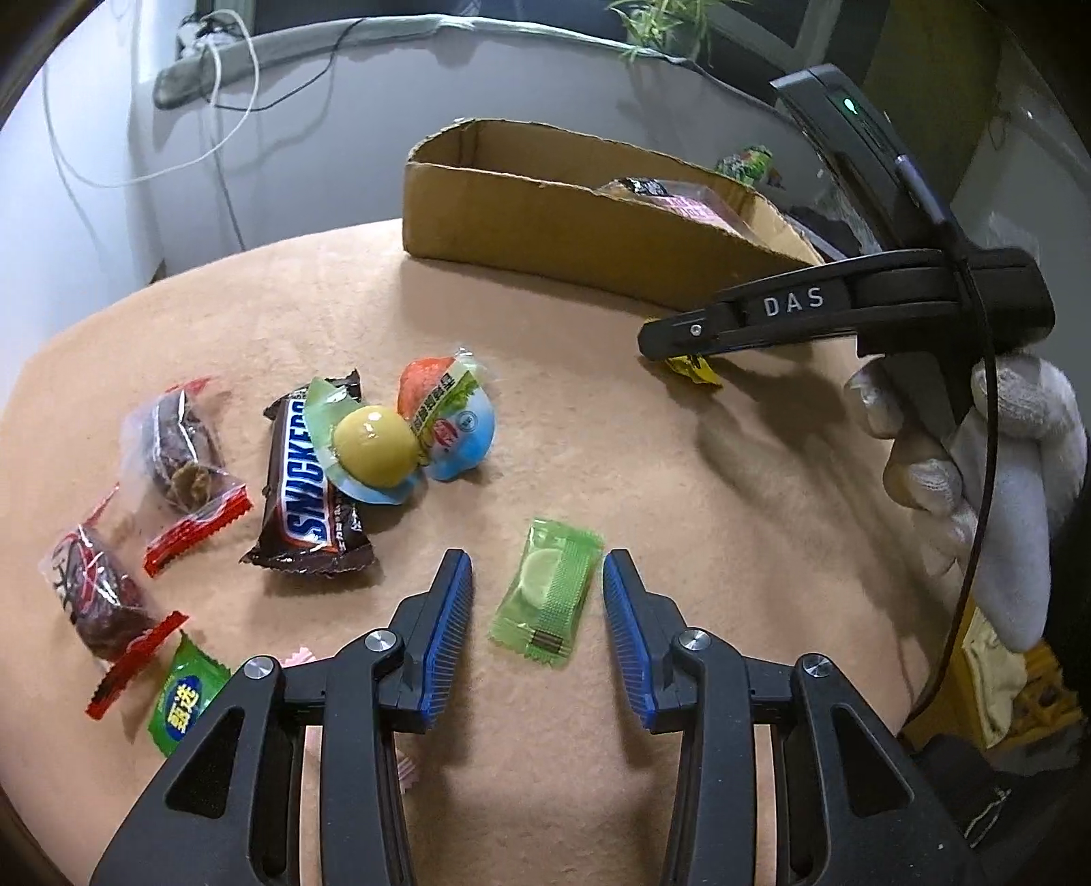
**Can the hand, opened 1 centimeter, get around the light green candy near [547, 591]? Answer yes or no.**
No.

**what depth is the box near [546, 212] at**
19.0 centimeters.

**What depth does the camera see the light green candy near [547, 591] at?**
12.2 centimeters.

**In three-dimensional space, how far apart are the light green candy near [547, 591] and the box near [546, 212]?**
17.9 centimeters.

